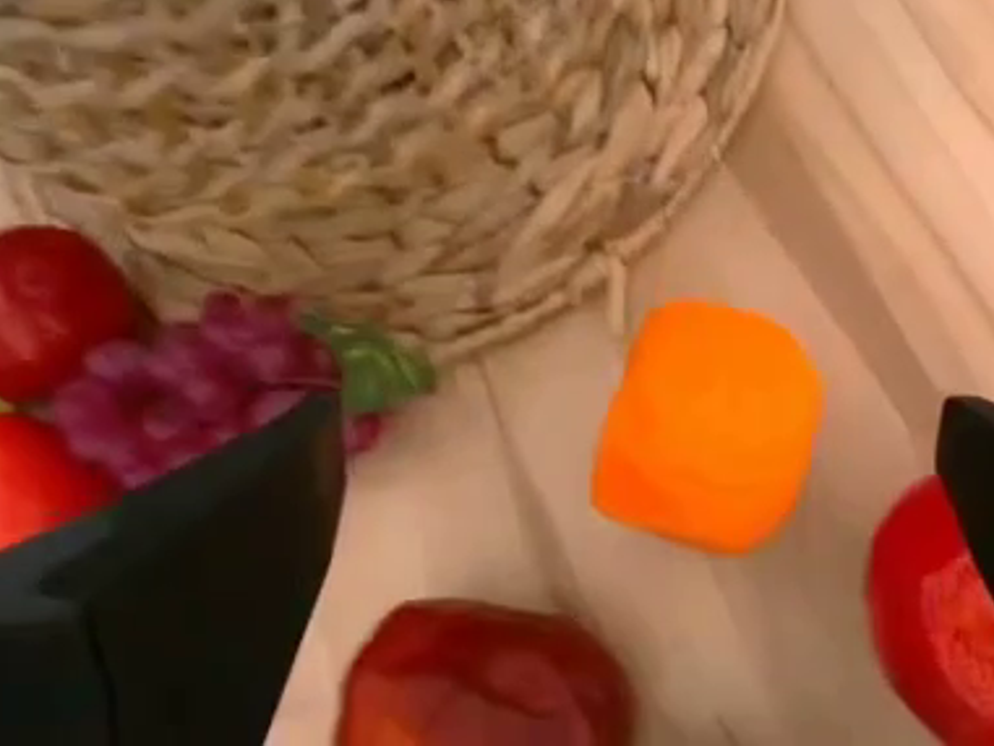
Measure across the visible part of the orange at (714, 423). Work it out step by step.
Real size ≈ 6.7 cm
Endpoints: (675, 540), (751, 313)
Apparent size = √((751 - 675)² + (540 - 313)²) = 239 px
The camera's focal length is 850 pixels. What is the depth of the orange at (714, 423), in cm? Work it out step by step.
Depth = focal length · real size / apparent size = 850 · 6.7 / 239 = 23.8 cm
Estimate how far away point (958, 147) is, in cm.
29.7
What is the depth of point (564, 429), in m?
0.302
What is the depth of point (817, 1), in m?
0.321
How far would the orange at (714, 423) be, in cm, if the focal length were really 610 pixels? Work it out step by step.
Depth = focal length · real size / apparent size = 610 · 6.7 / 239 = 17.1 cm
